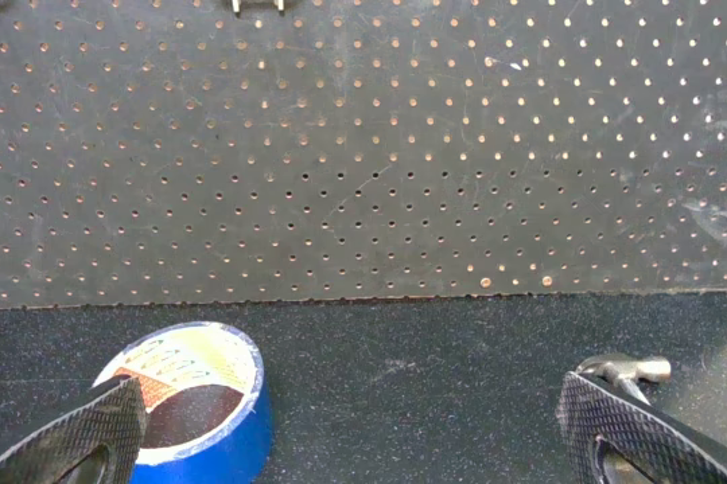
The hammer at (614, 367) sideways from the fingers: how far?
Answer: Something like 16.7 centimetres right.
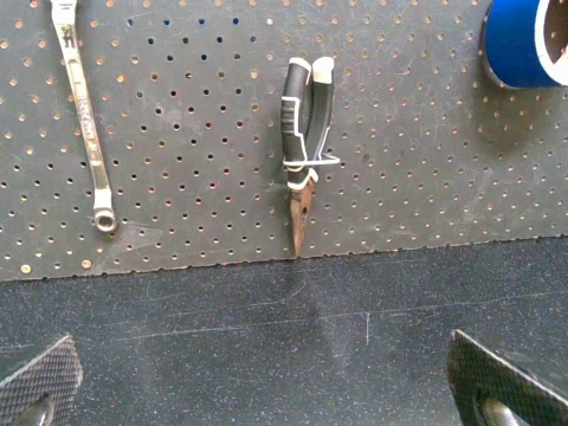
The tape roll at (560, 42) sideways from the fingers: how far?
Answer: Something like 24.3 centimetres right.
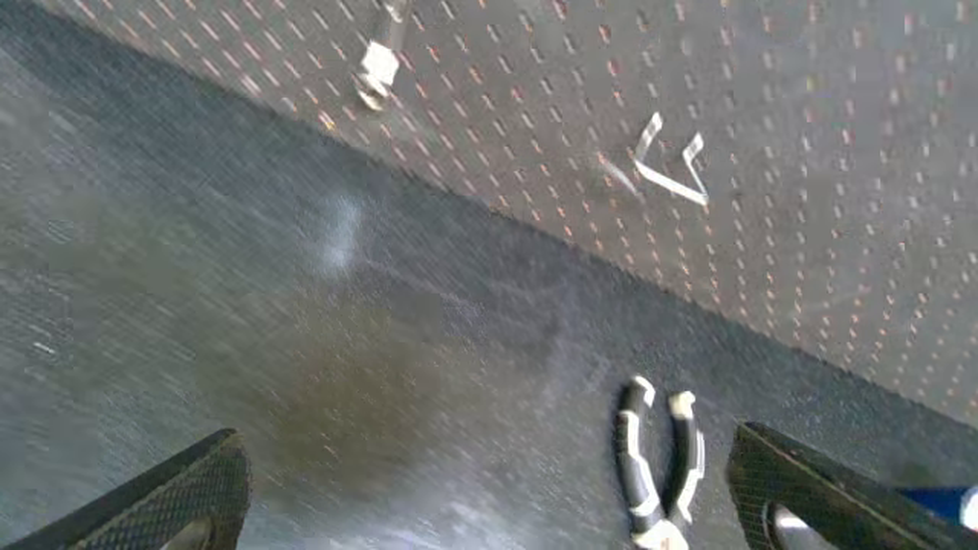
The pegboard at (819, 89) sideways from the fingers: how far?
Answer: Something like 16.0 centimetres right.
